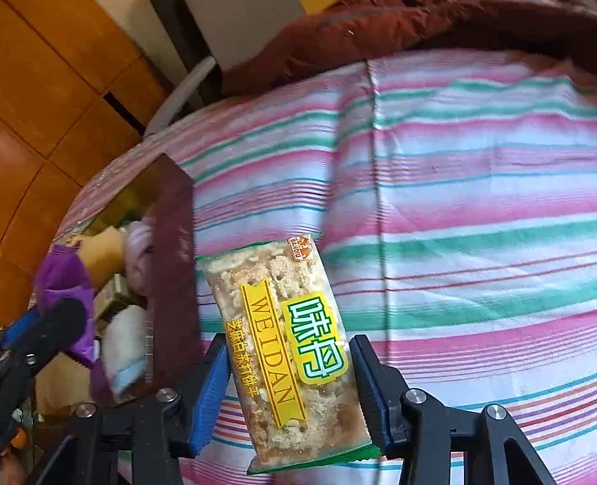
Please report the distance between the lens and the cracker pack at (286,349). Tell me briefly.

The cracker pack at (286,349) sits 103 millimeters from the camera.

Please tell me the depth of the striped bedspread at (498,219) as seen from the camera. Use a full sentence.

From the look of it, the striped bedspread at (498,219) is 154 millimeters from the camera.

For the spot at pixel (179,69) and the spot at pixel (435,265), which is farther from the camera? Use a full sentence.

Measured from the camera, the farther of the spot at pixel (179,69) and the spot at pixel (435,265) is the spot at pixel (179,69).

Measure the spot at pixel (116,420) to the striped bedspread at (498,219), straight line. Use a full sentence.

A string stretched from the spot at pixel (116,420) to the striped bedspread at (498,219) would measure 221 millimeters.

